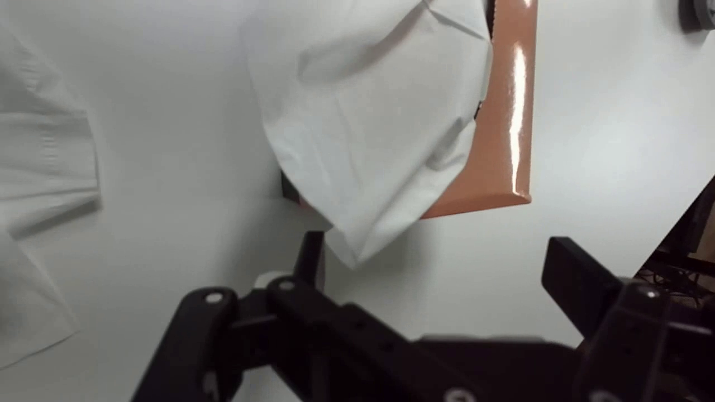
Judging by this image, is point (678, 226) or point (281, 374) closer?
point (281, 374)

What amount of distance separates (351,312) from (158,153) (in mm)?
212

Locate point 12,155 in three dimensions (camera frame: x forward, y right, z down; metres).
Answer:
(0.220, -0.186, -0.026)

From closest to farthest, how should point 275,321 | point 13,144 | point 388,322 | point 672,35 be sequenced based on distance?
point 275,321
point 13,144
point 388,322
point 672,35

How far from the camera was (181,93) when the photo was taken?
259mm

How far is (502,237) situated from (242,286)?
25.4 centimetres

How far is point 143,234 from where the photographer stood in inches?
10.26

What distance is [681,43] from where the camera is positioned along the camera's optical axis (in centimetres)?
50.0

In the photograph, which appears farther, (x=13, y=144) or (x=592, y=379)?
(x=13, y=144)

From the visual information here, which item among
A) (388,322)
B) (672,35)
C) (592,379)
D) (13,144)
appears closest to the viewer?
(592,379)

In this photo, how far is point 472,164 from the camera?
21.8cm

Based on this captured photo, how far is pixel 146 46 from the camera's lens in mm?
247

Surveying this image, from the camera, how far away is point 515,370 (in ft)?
0.285

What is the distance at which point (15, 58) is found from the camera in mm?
210

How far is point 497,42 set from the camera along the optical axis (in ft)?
0.697

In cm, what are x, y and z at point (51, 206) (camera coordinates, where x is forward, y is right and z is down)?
(22.9, -17.2, 0.2)

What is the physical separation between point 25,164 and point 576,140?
466 millimetres

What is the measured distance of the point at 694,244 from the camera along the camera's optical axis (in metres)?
1.820

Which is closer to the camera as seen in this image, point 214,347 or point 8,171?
point 214,347

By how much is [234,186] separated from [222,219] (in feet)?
0.078

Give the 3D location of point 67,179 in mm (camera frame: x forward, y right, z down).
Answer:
(231, -165, -13)

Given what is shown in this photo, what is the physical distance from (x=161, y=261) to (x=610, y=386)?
0.857ft

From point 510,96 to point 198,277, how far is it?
22.8 cm
